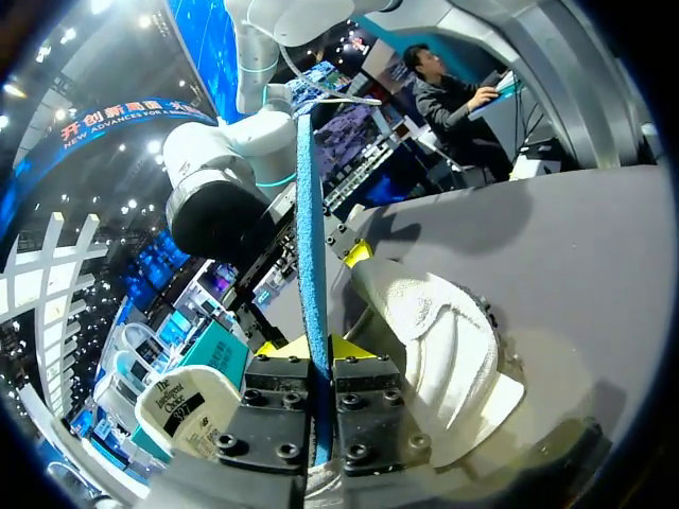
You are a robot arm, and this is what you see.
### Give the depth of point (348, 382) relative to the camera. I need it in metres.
Looks like 0.07 m.

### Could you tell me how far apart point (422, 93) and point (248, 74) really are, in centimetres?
It comes to 114 cm.

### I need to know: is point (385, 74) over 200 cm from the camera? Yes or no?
yes

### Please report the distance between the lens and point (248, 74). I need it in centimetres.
The depth is 36 cm.

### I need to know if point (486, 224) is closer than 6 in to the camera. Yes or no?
no

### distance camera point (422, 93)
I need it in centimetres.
103 cm or so.

